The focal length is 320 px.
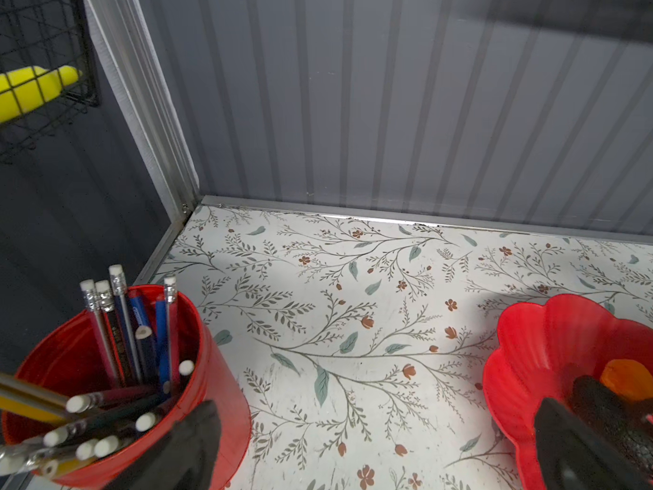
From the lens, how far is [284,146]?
0.510 meters

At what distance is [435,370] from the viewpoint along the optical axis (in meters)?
0.355

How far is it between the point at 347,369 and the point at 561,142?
432mm

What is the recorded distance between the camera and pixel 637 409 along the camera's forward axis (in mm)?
247

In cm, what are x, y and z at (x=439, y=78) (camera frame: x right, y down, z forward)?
(15.1, -20.8, 40.0)

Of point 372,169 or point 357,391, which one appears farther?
point 372,169

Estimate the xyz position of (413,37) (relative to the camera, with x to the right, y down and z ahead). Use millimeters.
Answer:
(108, -240, 375)

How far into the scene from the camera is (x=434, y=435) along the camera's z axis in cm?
31.4

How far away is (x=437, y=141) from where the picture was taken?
0.460 meters

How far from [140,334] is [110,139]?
327mm

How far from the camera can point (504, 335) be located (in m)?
0.330

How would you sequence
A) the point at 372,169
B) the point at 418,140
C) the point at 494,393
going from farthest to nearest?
the point at 372,169 → the point at 418,140 → the point at 494,393

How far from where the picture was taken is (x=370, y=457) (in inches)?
12.09

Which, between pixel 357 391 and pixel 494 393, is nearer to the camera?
pixel 494 393

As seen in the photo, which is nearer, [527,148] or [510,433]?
[510,433]

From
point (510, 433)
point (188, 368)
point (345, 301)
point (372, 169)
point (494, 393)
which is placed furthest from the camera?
point (372, 169)

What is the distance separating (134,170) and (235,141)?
0.455 feet

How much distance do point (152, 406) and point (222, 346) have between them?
0.146 m

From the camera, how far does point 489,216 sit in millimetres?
540

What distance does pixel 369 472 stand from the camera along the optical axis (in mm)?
299

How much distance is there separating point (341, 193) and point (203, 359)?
0.387m

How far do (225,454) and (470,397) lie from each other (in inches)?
9.58

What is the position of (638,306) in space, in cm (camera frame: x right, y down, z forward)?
(44.9, 8.4, 39.5)
